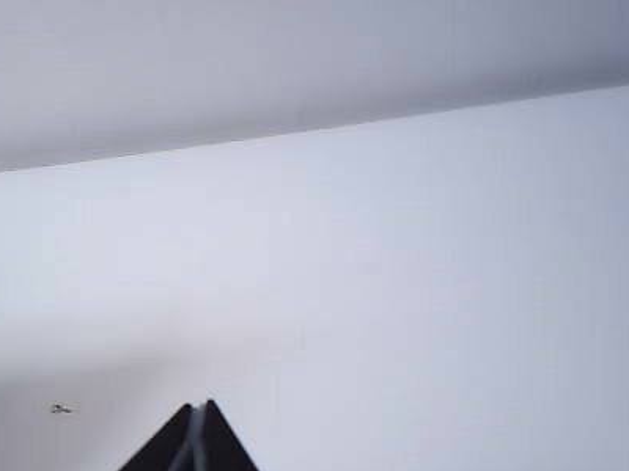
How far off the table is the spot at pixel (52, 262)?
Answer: Relative to the table, the height of the spot at pixel (52, 262) is 0.0 inches.
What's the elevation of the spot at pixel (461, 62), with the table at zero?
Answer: Relative to the table, the height of the spot at pixel (461, 62) is 1.0 inches.
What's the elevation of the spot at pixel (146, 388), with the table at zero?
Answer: Measured up from the table, the spot at pixel (146, 388) is at 0.0 inches.
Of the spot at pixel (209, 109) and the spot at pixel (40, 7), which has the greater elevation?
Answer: The one that's higher is the spot at pixel (40, 7).
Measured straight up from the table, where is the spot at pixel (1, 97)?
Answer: Relative to the table, the height of the spot at pixel (1, 97) is 1.8 inches.
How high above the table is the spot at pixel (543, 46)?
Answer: The spot at pixel (543, 46) is 1.2 inches above the table.
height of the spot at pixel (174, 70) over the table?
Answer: Measured up from the table, the spot at pixel (174, 70) is at 2.0 inches.
